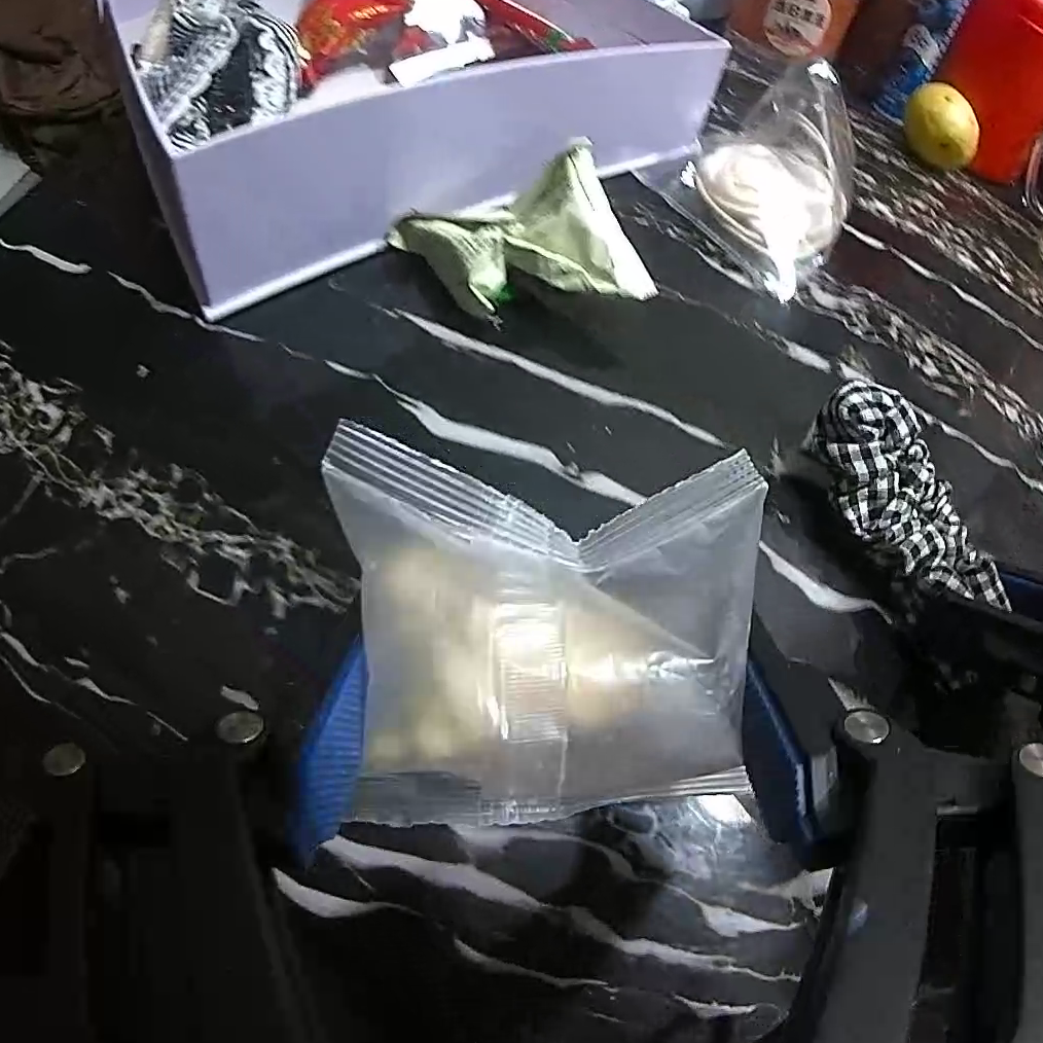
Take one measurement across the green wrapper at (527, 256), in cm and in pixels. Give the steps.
Actual span ≈ 5.5 cm
Opposite edges: (448, 291), (615, 218)
Apparent span = sqrt((615 - 448)^2 + (291 - 218)^2) = 182 px
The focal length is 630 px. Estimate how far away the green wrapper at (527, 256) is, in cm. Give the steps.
Depth = focal length * actual span / apparent span = 630 * 5.5 / 182 = 19.0 cm
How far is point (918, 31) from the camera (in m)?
0.303
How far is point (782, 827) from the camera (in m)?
0.067
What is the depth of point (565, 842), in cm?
11.4
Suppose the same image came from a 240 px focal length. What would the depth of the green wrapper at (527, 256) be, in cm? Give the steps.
Depth = focal length * actual span / apparent span = 240 * 5.5 / 182 = 7.3 cm
